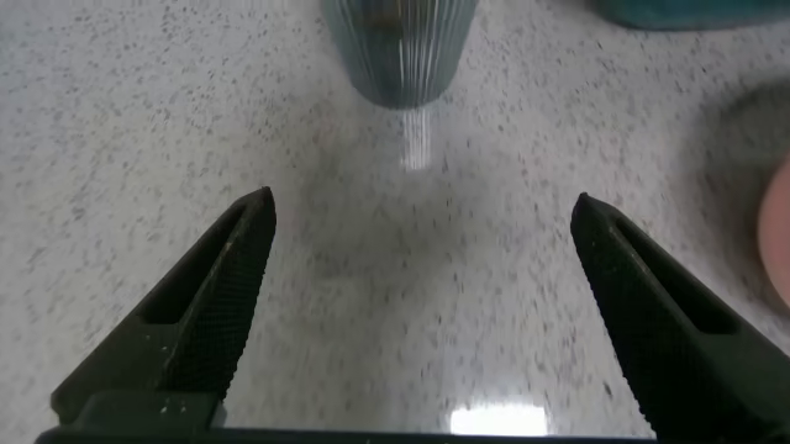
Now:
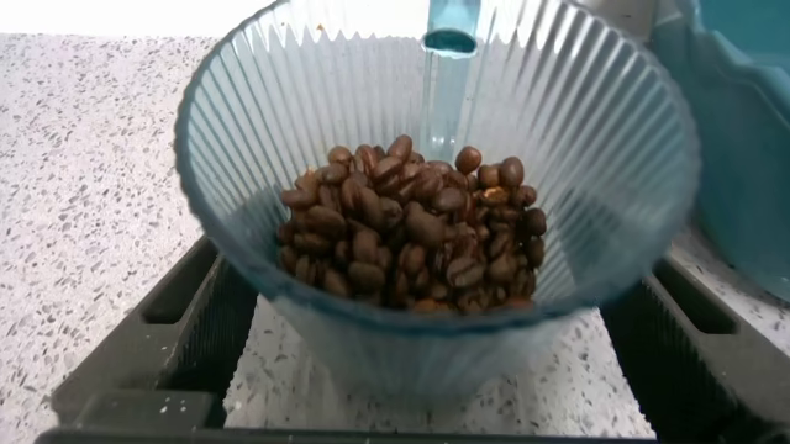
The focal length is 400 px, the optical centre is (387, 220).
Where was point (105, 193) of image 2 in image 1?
[184, 9]
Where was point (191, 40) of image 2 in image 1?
out of view
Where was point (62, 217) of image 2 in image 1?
[164, 30]
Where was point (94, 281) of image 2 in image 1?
[205, 68]
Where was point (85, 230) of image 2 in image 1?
[183, 36]
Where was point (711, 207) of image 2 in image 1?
out of view
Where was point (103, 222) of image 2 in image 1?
[192, 30]
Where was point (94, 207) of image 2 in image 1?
[182, 21]
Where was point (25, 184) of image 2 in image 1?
[126, 10]
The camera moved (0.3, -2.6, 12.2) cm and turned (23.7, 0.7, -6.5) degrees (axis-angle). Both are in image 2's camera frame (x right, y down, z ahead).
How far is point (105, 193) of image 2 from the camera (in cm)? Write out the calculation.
In image 1: (184, 9)
Lens distortion: small
With the camera's turn undone = (184, 9) rotated by (-23.7, -0.7, 6.5) degrees = (217, 172)
Shift in x = 217 - 105 = 112 px
Pixels from centre = 217 - 387 = -170 px
Depth = (focal length * move right - pixels from centre * move ahead) / shift = (400 * 0.3 - (-170) * 12.2) / 112 = (120 - (-2074)) / 112 = 2194 / 112 = 19.6 cm
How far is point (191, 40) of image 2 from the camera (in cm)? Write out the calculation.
In image 1: out of view, so can't triangulate
Estimated depth: about 26.6 cm
